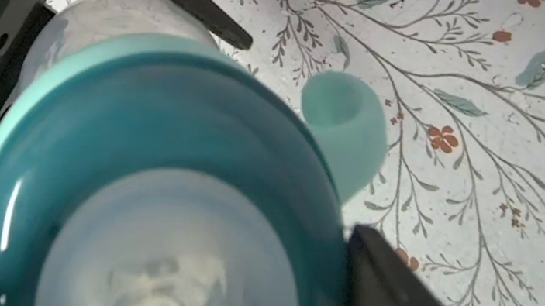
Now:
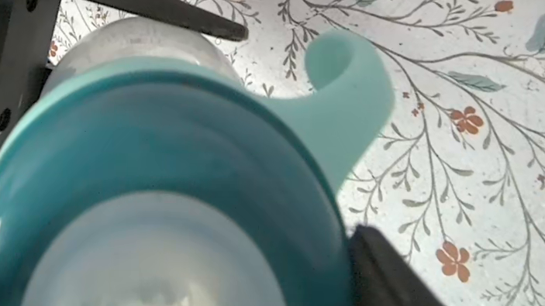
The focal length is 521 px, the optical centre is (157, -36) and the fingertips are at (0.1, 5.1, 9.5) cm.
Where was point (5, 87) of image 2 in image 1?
[11, 14]
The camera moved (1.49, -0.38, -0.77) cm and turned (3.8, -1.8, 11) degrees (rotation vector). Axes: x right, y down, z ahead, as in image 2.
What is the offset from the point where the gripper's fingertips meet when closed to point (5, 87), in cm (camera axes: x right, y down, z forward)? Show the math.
In image 1: (11, 14)
Lens distortion: small
With the camera's turn undone = (11, 14) rotated by (-3.8, 1.8, -11) degrees = (43, 74)
Parallax in x = 43 - 5 = 38 px
Pixels from centre = 43 - 157 = -114 px
Depth = (focal length · move right - pixels from centre · move ahead) / parallax = (521 · 1.49 - (-114) · (-0.77)) / 38 = (776.29 - 87.78) / 38 = 688.51 / 38 = 18.1 cm
Right of the camera ≈ -5.3 cm
Down from the camera ≈ 4.0 cm
Offset = (right, down, depth) - fingertips = (-5.3, 4.0, 18.1) - (0.1, 5.1, 9.5) = (-5.4, -1.1, 8.6) cm
Between the fingers? no
